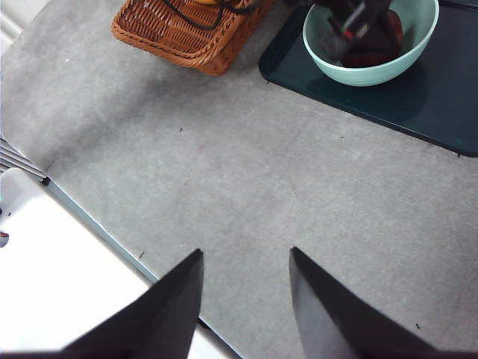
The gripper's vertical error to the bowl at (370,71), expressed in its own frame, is 0.052 metres up.
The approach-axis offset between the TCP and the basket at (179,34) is 0.421 metres.
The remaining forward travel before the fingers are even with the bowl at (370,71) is 0.207 metres.
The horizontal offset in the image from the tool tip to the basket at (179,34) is 0.093 metres to the left.
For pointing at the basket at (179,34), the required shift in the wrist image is up.
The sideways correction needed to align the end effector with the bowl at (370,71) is 0.109 metres to the right.
